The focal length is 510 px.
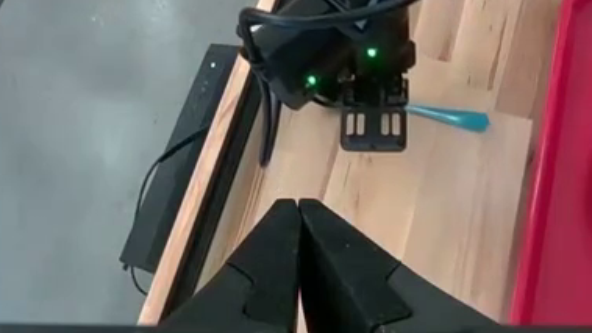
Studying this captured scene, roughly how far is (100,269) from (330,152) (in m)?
1.096

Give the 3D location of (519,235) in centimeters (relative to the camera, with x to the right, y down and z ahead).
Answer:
(20.8, 6.4, 49.5)

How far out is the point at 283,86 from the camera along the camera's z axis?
35.2 cm

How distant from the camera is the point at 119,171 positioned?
1.485 metres

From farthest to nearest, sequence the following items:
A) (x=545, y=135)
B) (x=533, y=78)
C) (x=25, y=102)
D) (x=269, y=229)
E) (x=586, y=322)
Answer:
(x=25, y=102) → (x=533, y=78) → (x=545, y=135) → (x=586, y=322) → (x=269, y=229)

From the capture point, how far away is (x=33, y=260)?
142.9cm

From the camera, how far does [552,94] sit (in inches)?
20.01

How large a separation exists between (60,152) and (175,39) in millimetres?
509

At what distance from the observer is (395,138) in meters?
0.424

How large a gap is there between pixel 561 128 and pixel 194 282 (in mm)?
393

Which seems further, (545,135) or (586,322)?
(545,135)

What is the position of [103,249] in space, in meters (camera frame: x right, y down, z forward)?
(-0.552, 0.237, 1.422)

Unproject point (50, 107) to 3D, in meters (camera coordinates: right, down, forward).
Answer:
(-0.795, -0.191, 1.568)

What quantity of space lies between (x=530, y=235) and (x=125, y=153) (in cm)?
126.2

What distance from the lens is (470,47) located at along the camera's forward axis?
0.555 m

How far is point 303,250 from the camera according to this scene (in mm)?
87

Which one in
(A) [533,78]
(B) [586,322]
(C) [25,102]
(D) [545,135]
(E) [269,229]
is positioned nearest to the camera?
(E) [269,229]

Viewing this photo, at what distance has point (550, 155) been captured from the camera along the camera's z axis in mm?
498

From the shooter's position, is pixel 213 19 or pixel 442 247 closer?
pixel 442 247

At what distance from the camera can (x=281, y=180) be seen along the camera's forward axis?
53.0cm

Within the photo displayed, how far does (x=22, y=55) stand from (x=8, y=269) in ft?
2.357

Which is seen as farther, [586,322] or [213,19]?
[213,19]

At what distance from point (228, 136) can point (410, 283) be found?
0.477m
